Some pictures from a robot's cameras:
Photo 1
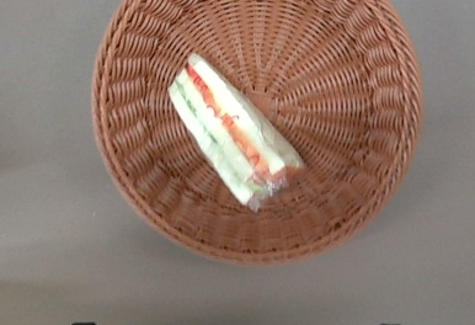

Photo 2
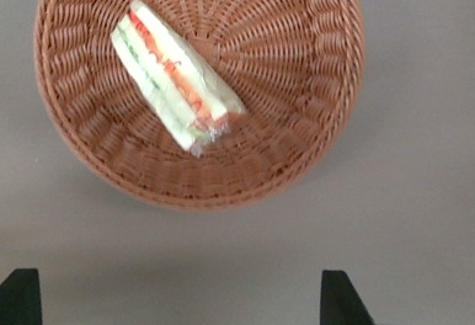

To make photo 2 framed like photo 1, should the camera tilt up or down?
up
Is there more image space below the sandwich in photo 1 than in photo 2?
no
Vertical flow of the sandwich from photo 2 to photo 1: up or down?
down
